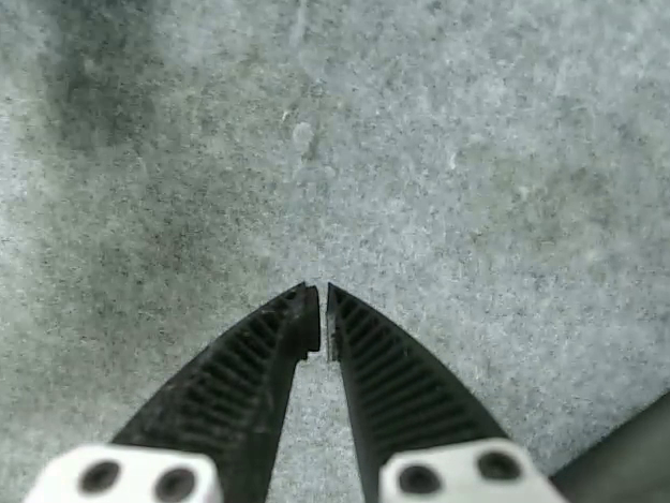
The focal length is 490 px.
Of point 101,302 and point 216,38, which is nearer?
point 216,38

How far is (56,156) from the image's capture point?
0.21 meters

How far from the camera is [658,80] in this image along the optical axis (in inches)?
7.32

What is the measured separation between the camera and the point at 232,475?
7.9cm

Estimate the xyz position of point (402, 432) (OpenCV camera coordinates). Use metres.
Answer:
(0.012, 0.032, 0.087)

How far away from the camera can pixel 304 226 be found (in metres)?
0.21

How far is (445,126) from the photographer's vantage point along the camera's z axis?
0.19 metres

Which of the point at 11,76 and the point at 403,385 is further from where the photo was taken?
the point at 11,76

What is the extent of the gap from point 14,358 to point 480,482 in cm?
23.6

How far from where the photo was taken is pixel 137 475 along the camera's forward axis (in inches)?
2.92

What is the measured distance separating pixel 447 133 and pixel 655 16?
0.09 metres

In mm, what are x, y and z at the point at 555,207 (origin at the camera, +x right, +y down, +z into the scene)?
(90, -18, 200)

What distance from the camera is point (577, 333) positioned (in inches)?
8.44

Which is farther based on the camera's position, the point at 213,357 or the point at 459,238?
the point at 459,238

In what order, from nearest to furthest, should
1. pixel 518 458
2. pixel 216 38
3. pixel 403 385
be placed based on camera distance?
pixel 518 458, pixel 403 385, pixel 216 38

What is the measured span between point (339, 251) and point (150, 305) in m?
0.09

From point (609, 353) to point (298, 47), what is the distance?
0.18 metres

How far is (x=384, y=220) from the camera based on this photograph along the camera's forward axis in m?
0.20

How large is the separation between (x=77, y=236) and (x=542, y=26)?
209 mm

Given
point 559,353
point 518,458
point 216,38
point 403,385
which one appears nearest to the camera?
point 518,458

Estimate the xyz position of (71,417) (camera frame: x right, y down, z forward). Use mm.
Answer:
(-129, 81, 238)

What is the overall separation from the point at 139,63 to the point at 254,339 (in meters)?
0.14

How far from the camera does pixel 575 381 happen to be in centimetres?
22.0
